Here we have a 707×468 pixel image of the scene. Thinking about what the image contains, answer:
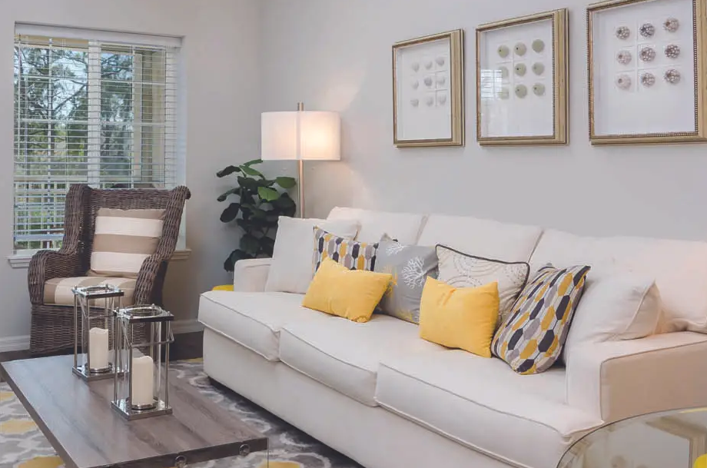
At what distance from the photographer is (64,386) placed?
105 inches

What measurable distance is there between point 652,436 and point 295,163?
383 centimetres

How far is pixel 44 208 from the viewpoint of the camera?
467 centimetres

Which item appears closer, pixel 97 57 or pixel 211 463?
pixel 211 463

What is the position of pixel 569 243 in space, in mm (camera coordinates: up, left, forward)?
(-23, -813, 3245)

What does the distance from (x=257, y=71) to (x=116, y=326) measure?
318 centimetres

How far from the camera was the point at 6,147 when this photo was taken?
4396 millimetres

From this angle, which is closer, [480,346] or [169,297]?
[480,346]

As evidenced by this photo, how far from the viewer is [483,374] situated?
8.95 feet

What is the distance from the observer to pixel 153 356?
2.49 metres

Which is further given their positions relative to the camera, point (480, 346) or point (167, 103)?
point (167, 103)

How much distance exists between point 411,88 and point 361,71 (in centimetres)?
46

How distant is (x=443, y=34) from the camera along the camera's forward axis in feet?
13.1

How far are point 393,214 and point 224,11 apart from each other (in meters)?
2.20

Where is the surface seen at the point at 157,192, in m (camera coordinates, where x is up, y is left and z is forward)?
(0.25, 1.22, 4.66)

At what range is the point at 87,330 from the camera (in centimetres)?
290

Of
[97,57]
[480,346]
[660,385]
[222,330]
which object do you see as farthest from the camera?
[97,57]

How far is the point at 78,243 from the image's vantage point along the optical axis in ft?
14.7

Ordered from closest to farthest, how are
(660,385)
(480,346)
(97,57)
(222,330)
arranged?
(660,385) → (480,346) → (222,330) → (97,57)

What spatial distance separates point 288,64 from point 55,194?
179cm

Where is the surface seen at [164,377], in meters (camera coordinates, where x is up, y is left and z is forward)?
(-0.46, 0.62, 2.48)

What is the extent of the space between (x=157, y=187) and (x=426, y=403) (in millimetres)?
3059

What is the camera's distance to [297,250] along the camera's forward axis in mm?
4102
